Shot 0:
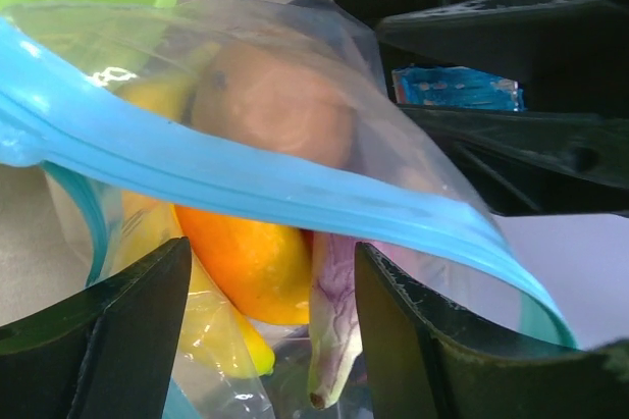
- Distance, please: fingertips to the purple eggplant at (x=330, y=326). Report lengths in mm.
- around 42 mm
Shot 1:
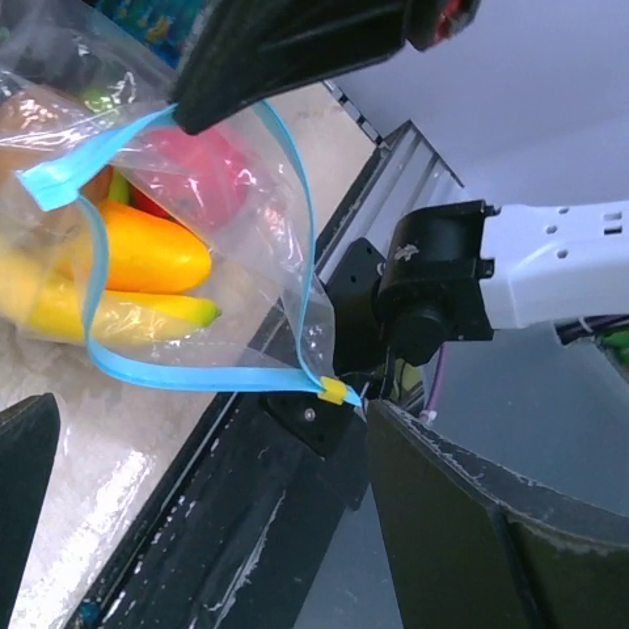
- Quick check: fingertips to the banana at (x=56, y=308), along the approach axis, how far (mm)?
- around 107 mm
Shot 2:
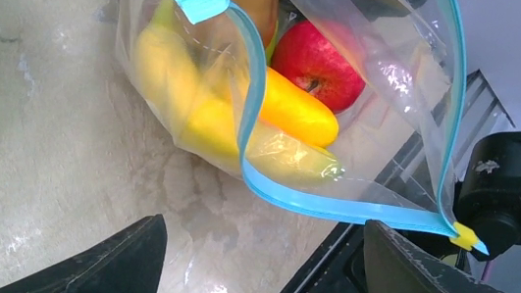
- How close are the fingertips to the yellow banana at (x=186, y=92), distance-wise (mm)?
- around 117 mm
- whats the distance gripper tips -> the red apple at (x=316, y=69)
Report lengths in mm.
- around 196 mm
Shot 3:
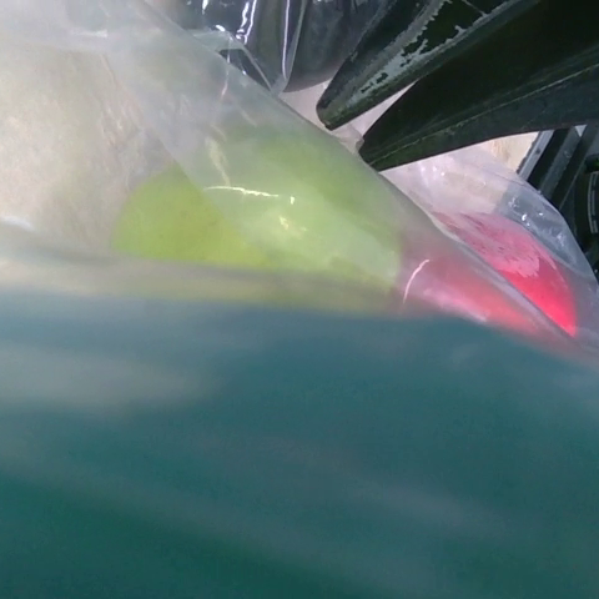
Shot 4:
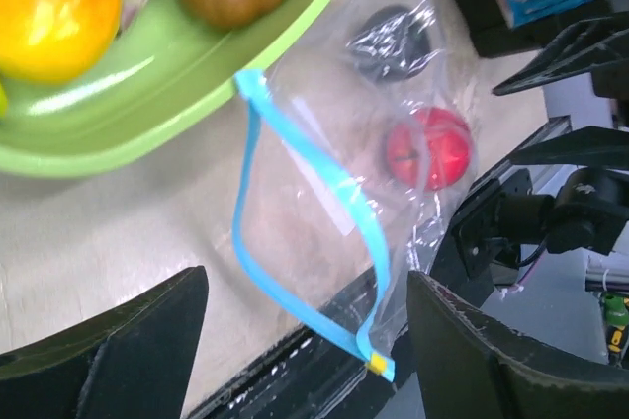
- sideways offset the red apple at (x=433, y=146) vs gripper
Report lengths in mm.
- right 98 mm
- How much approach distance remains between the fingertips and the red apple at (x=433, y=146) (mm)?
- around 202 mm
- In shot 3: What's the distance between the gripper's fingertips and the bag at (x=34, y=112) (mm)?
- around 101 mm
